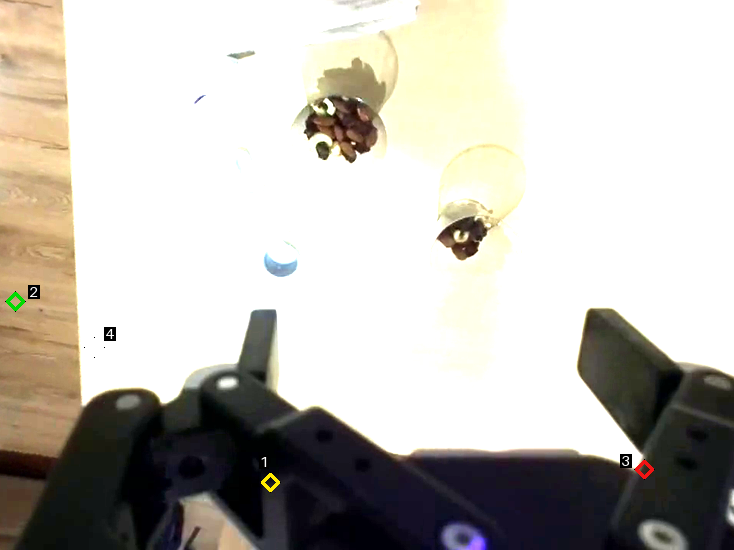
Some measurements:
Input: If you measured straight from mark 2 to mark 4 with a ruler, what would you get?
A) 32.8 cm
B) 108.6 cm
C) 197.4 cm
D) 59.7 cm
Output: B
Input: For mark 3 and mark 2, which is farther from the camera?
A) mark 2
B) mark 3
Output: A
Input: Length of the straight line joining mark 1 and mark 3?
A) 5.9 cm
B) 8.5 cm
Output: A
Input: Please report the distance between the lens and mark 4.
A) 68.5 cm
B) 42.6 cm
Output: A
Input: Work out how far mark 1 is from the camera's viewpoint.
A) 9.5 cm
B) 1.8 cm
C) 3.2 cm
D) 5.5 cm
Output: A
